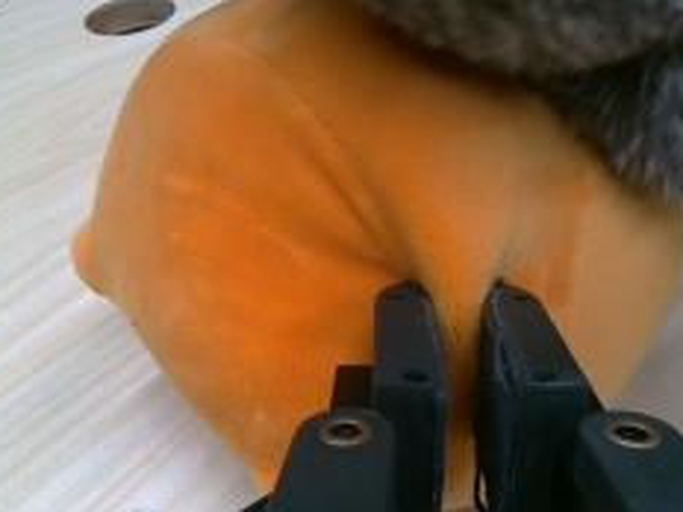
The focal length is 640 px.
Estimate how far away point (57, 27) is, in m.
0.35
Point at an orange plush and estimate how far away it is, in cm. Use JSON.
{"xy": [331, 166], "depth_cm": 10.8}
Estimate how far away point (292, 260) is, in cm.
11.1
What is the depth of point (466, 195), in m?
0.10
